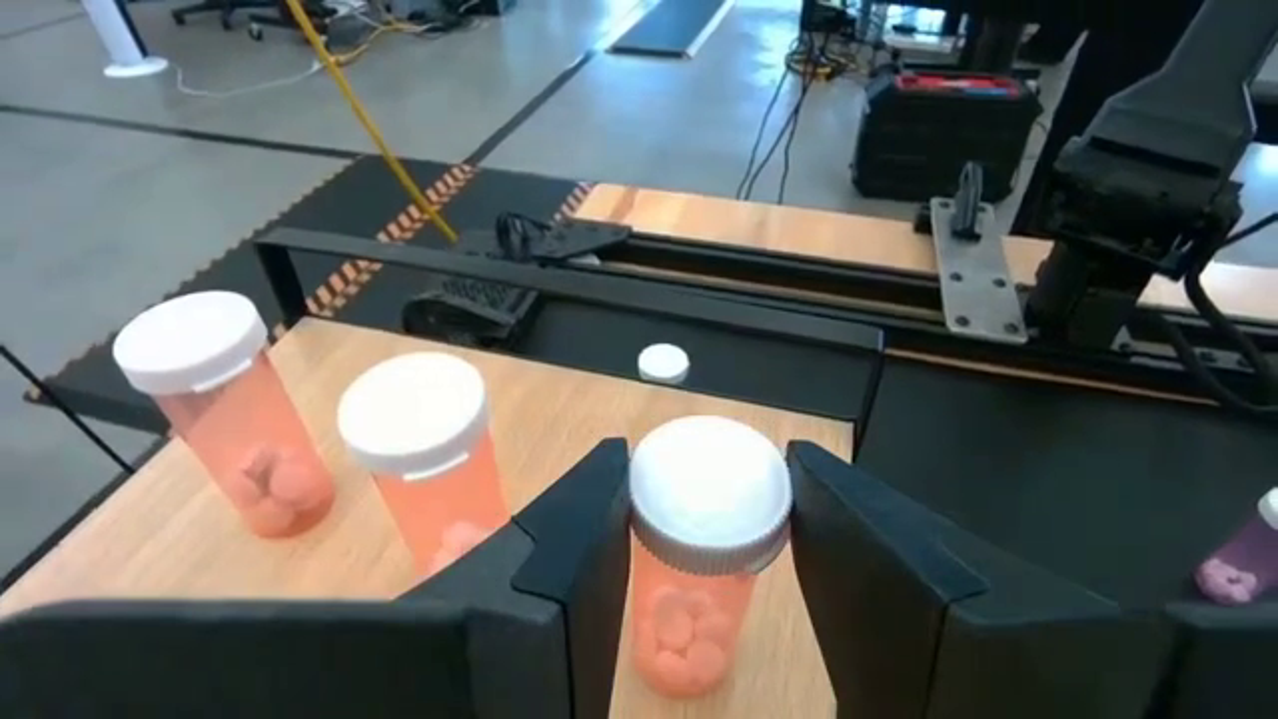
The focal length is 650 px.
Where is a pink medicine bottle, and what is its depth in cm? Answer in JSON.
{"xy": [414, 402], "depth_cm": 12.2}
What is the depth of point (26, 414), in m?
1.559
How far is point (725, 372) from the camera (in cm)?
43.5
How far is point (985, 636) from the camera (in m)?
0.052
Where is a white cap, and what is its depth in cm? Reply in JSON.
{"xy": [192, 340], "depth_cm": 13.2}
